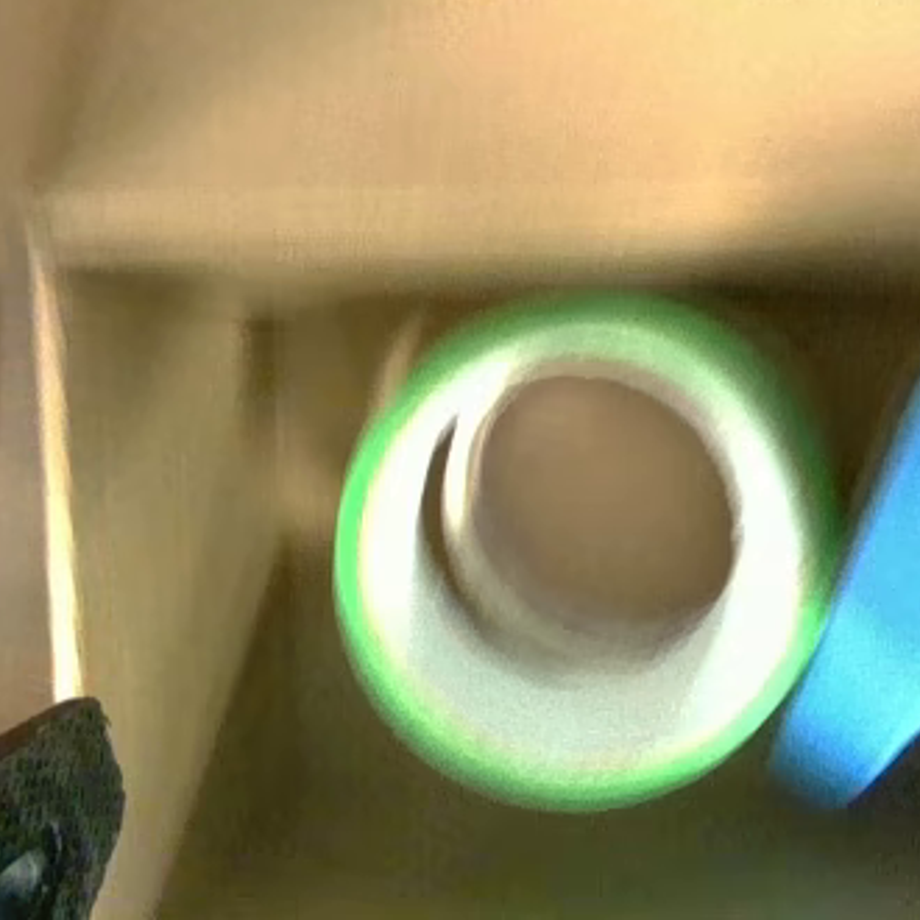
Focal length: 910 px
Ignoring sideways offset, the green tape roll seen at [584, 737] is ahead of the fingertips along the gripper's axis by 73 millimeters.
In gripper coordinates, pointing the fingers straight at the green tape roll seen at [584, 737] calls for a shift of 6 millimeters to the right and 70 millimeters down.
